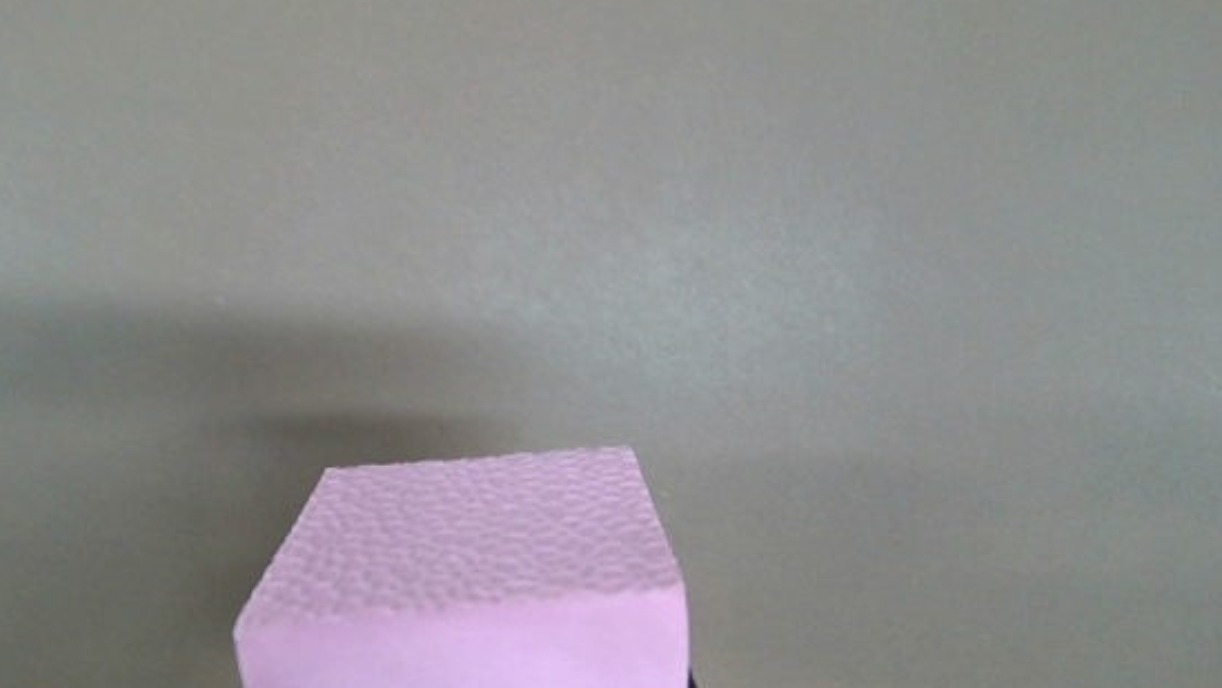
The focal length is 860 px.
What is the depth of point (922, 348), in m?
0.30
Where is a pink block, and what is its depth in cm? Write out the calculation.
Position in the image: (464, 631)
Opposite edges: (243, 679), (686, 679)
Span in the image = 686 - 243 = 443 px
Physical span ≈ 5.7 cm
Distance = focal length · physical span / span in the image = 860 · 5.7 / 443 = 11.1 cm
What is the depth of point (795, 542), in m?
0.30
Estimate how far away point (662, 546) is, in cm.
12.0
